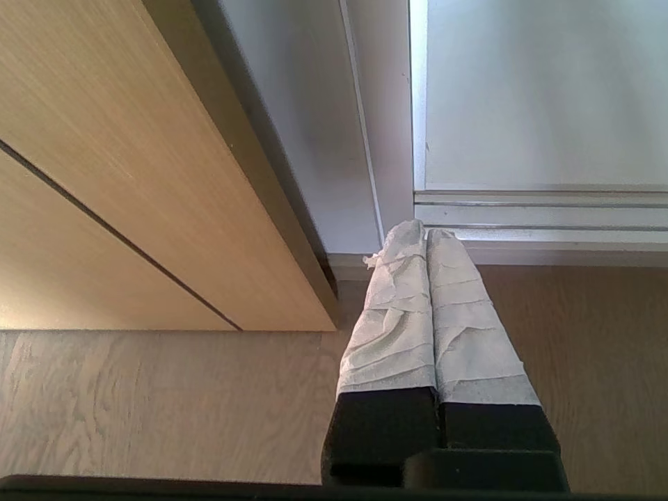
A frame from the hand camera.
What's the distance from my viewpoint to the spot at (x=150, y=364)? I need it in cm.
77.2 centimeters
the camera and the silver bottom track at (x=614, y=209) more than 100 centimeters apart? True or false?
false
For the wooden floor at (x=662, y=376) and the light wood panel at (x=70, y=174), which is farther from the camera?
the wooden floor
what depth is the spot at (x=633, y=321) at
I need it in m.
0.695 meters
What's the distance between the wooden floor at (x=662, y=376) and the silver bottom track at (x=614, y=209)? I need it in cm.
26.8 centimeters
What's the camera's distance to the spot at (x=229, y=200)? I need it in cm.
39.0 centimeters
